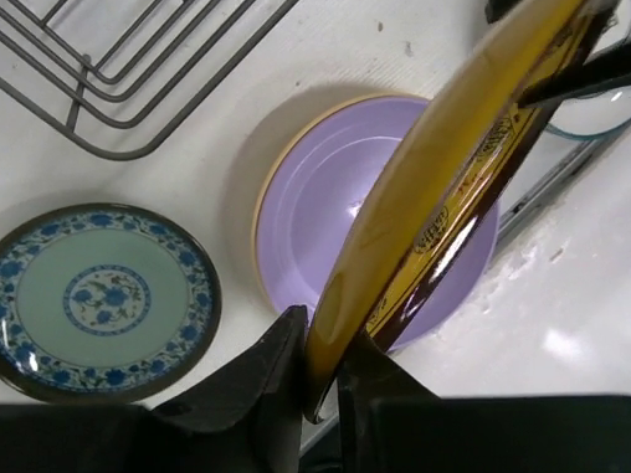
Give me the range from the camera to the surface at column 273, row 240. 34.2cm
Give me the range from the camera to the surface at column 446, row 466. 3.0cm
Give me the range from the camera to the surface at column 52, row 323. 32.4cm
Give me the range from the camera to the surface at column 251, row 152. 33.9cm
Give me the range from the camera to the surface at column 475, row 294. 46.6cm
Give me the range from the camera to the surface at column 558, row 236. 48.3cm
